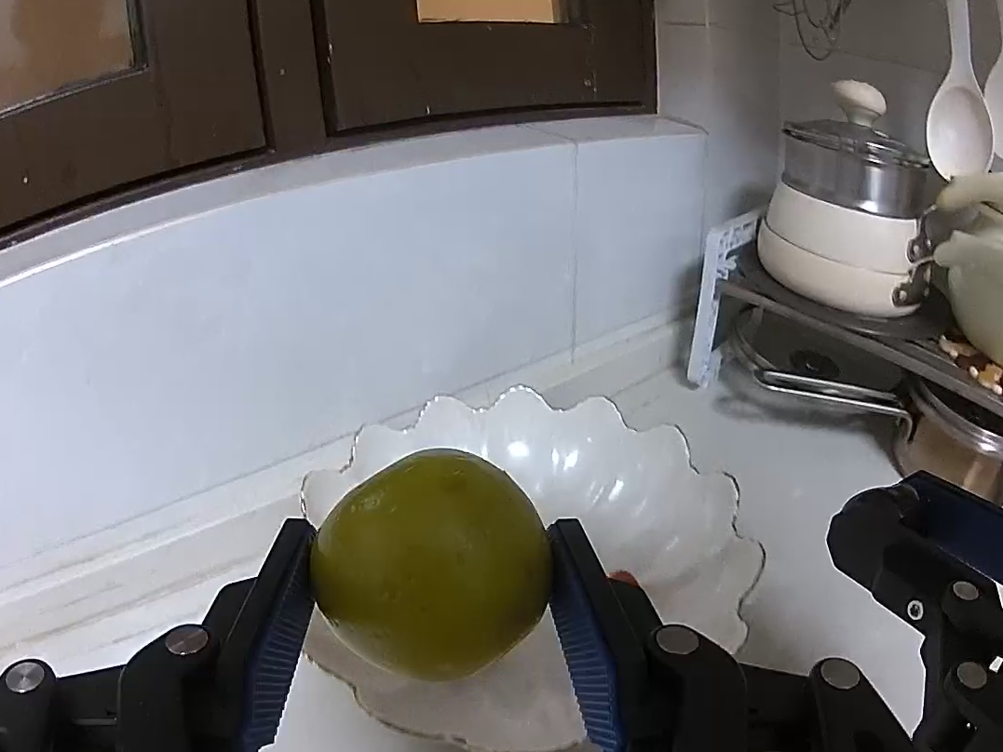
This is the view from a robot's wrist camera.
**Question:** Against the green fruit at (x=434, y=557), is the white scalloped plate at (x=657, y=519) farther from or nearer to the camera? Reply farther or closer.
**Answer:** farther

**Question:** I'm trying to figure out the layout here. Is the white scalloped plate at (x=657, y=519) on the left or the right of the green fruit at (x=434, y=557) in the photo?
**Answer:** right

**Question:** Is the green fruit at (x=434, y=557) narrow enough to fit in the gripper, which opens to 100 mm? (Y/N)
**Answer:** Y

